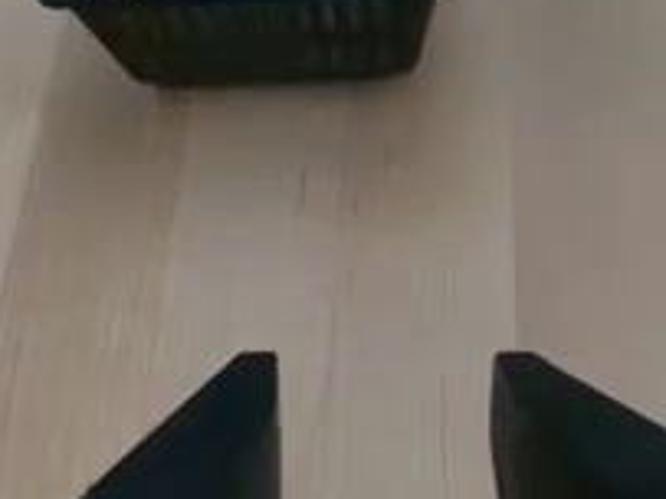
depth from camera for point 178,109 31.5 cm
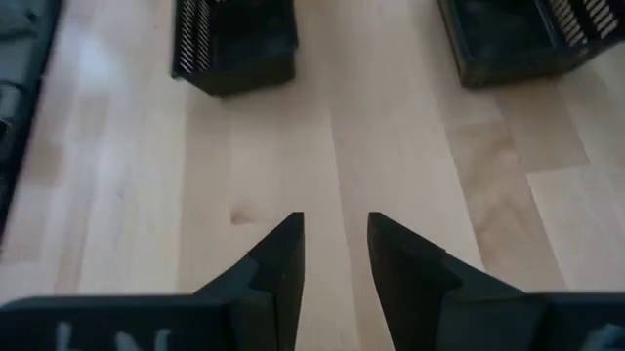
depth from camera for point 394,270 8.3 cm
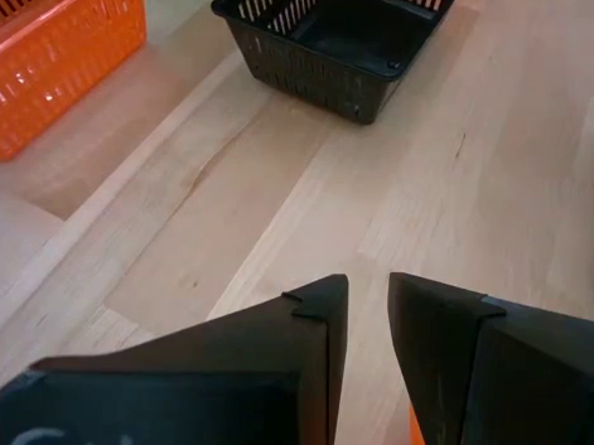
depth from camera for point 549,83 29.3 cm
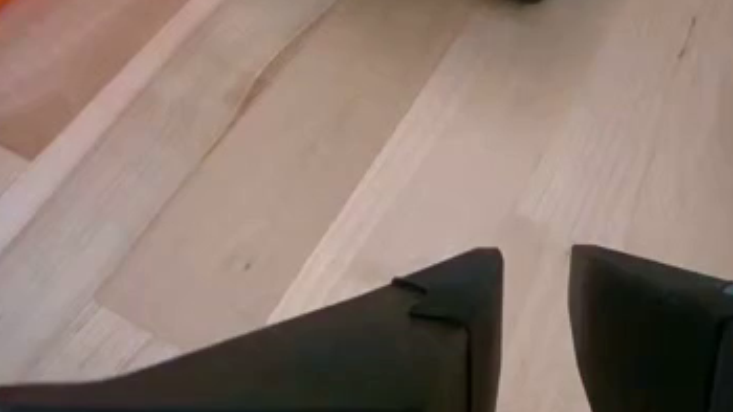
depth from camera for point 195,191 22.8 cm
